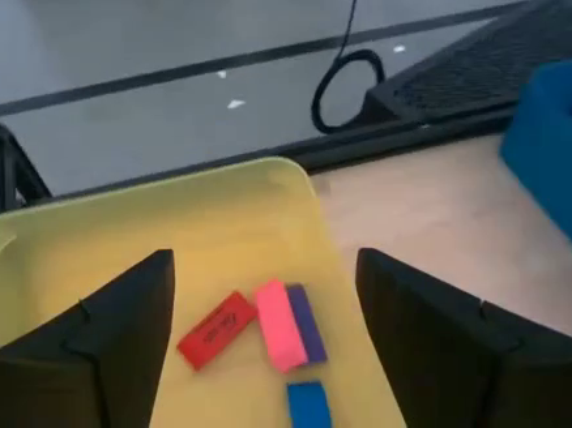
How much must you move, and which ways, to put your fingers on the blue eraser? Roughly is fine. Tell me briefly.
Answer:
Roughly 3 centimetres right, 12 centimetres down and 8 centimetres forward.
